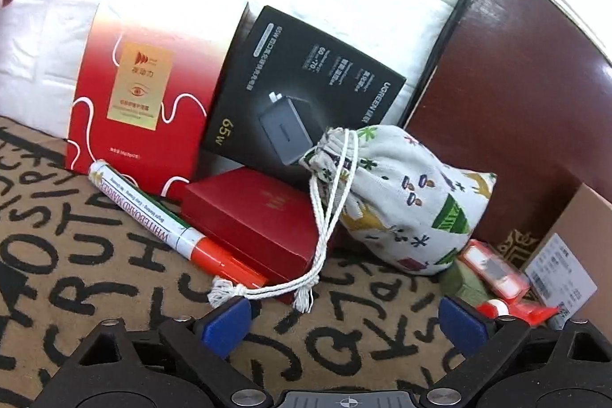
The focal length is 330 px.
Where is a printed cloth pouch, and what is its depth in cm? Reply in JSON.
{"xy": [403, 204], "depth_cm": 18.0}
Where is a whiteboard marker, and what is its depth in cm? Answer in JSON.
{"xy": [169, 222], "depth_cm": 15.8}
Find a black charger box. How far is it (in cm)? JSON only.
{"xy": [306, 93], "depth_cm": 18.8}
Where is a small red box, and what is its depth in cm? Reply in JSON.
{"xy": [262, 217], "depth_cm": 17.2}
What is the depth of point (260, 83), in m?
0.180
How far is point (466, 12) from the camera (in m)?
0.194
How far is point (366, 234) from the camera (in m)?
0.195
